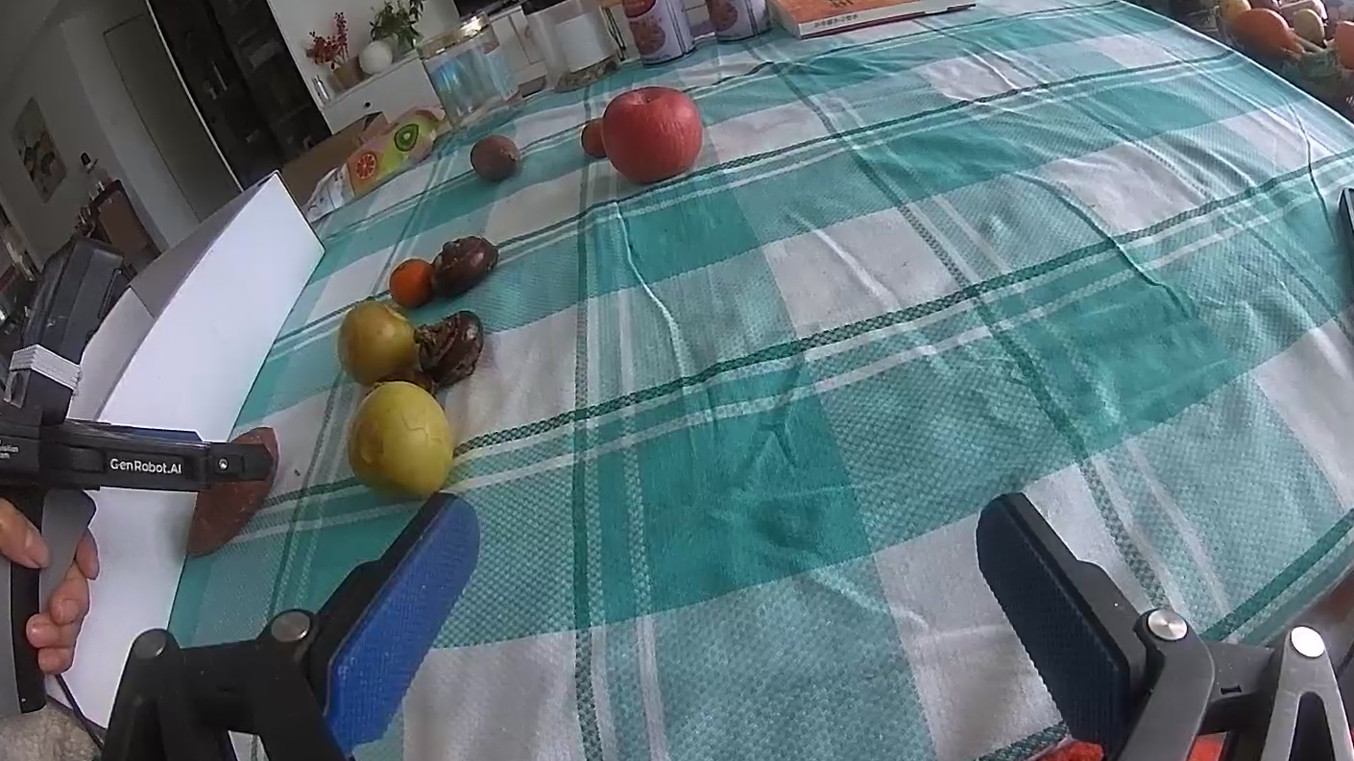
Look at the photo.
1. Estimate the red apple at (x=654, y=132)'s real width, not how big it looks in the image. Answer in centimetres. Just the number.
6.4
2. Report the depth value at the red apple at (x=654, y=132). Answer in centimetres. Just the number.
35.6
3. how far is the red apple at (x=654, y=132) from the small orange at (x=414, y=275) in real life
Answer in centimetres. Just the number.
18.2
